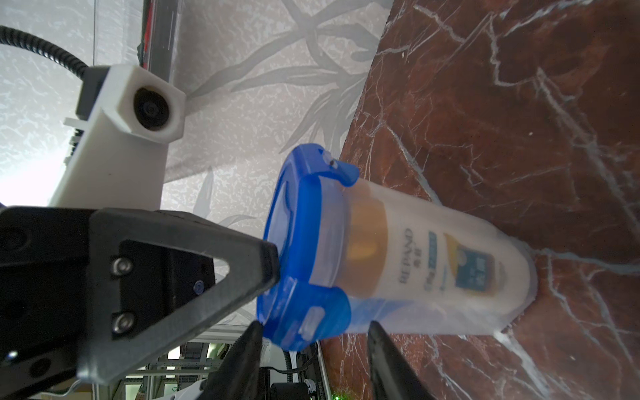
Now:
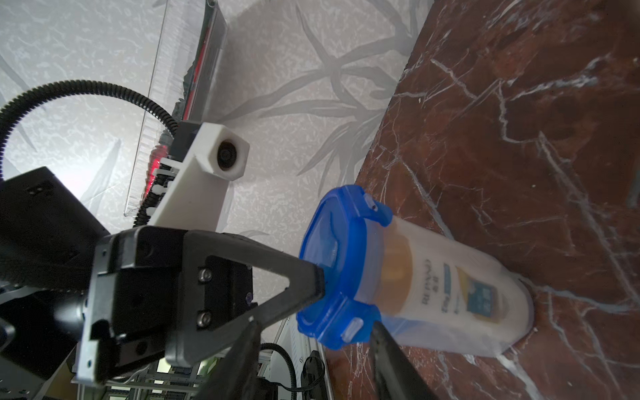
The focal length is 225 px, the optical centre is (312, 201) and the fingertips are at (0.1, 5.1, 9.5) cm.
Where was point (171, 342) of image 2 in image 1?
[83, 355]
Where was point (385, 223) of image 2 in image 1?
[347, 182]
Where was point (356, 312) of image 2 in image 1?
[314, 299]
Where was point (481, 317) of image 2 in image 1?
[472, 292]
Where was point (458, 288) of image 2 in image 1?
[446, 260]
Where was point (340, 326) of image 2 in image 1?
[295, 320]
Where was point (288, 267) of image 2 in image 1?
[227, 248]
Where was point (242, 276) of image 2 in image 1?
[186, 262]
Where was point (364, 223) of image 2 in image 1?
[319, 183]
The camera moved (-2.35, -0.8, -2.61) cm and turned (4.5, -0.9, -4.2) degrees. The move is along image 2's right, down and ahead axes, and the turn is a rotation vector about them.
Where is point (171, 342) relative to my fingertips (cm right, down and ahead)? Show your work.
Same point in image 1: (83, 355)
Lens distortion: small
Corrected for the turn = (83, 355) rotated by (-4.5, 0.9, 4.2) degrees = (66, 361)
Parallax in x = 66 - 171 = -105 px
Pixels from centre = 66 - 312 = -246 px
Depth = (focal length · move right - pixels from centre · move ahead) / parallax = (225 · (-2.35) - (-246) · (-2.61)) / (-105) = (-528.75 - 642.06) / (-105) = -1170.81 / (-105) = 11.2 cm
Right of the camera ≈ -7.1 cm
Down from the camera ≈ 6.6 cm
Offset = (right, down, depth) - fingertips = (-7.1, 6.6, 11.2) - (0.1, 5.1, 9.5) = (-7.2, 1.5, 1.7) cm
If I closed now, would that point be between the fingertips? no
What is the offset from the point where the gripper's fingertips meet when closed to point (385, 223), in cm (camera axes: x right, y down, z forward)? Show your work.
Same point in image 1: (347, 182)
Lens distortion: small
Corrected for the turn = (347, 182) rotated by (-4.5, 0.9, 4.2) degrees = (351, 202)
Parallax in x = 351 - 385 = -34 px
Pixels from centre = 351 - 312 = 39 px
Depth = (focal length · move right - pixels from centre · move ahead) / parallax = (225 · (-2.35) - 39 · (-2.61)) / (-34) = (-528.75 - (-101.79)) / (-34) = -426.96 / (-34) = 12.6 cm
Right of the camera = (x - centre x) · depth / focal length = (385 - 312) · 12.6 / 225 = 4.1 cm
Down from the camera = (y - centre y) · depth / focal length = (223 - 201) · 12.6 / 225 = 1.2 cm
Offset = (right, down, depth) - fingertips = (4.1, 1.2, 12.6) - (0.1, 5.1, 9.5) = (4.0, -3.9, 3.1) cm
If I closed now, would that point be between the fingertips? no
